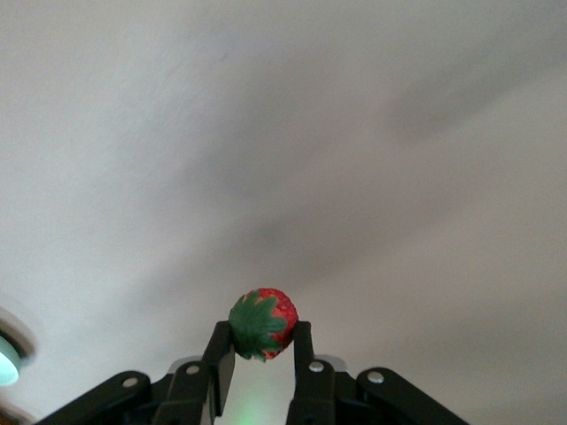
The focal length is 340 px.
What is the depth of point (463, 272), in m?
0.328
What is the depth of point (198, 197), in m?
0.318
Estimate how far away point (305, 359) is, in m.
0.122
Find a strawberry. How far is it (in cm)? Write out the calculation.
Location: (261, 324)
Edges: (255, 290), (273, 357)
Span in pixels = √((273 - 255)² + (357 - 290)²) = 69 px
Physical span ≈ 3.1 cm
Distance = focal length × physical span / span in pixels = 340 × 3.1 / 69 = 15.3 cm
